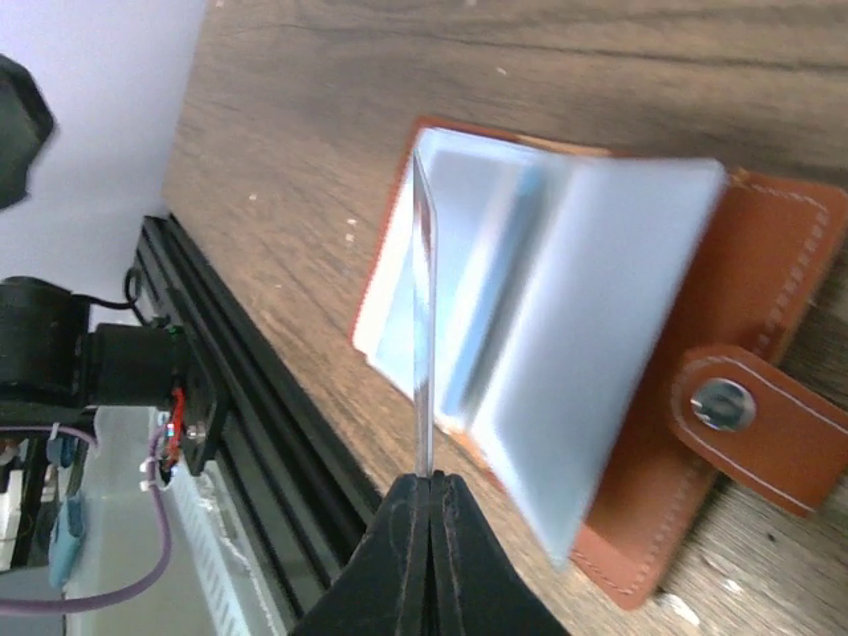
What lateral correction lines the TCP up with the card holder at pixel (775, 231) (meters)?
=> 0.070 m to the right.
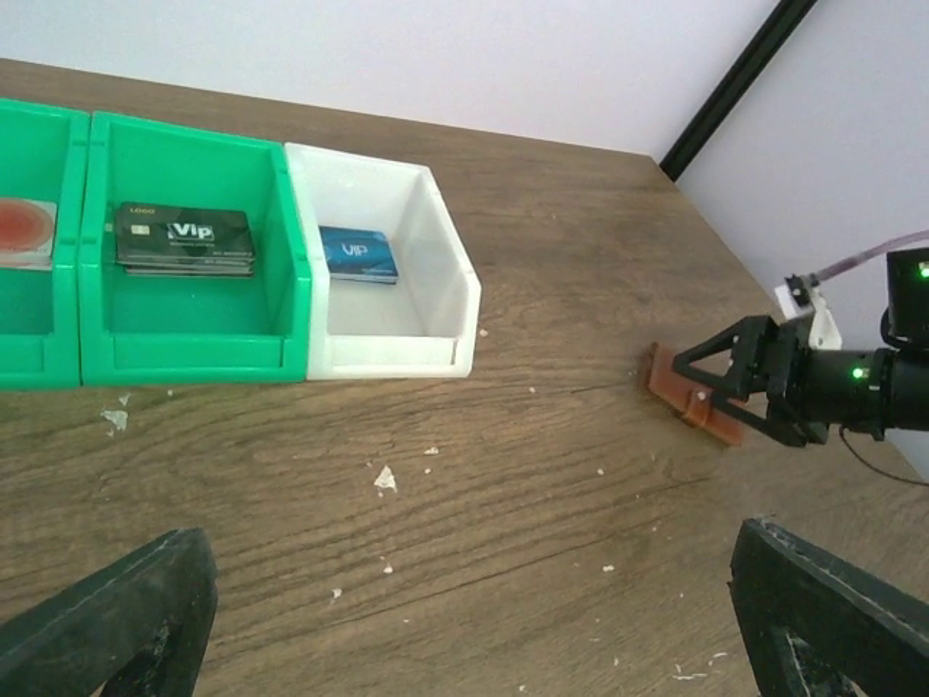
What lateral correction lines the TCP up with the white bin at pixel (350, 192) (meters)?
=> 0.101 m to the left.
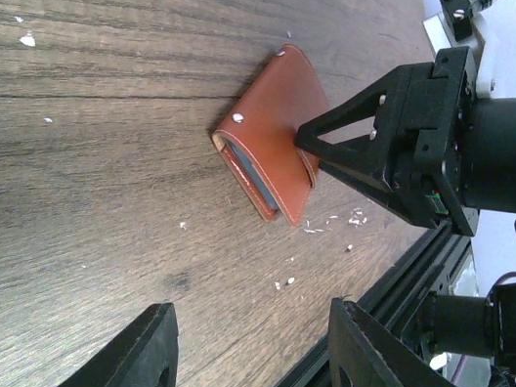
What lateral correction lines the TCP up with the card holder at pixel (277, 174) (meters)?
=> 0.015 m to the right.
